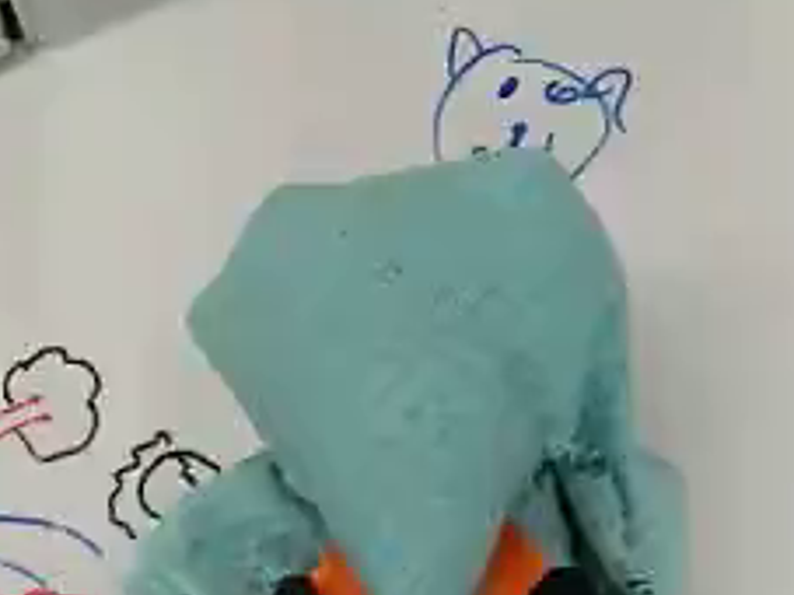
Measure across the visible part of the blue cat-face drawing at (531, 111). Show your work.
Physical size: about 7.6 cm
Opposite edges: (443, 91), (620, 132)
Size in pixels = sqrt((620 - 443)^2 + (132 - 91)^2) = 182 px
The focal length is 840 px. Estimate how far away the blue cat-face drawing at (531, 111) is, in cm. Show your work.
Distance = focal length * physical size / size in pixels = 840 * 7.6 / 182 = 35.1 cm
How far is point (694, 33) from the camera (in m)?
0.343
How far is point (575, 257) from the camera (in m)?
0.168
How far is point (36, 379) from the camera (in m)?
0.342
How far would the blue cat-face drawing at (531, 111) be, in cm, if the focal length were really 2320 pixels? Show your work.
Distance = focal length * physical size / size in pixels = 2320 * 7.6 / 182 = 96.9 cm
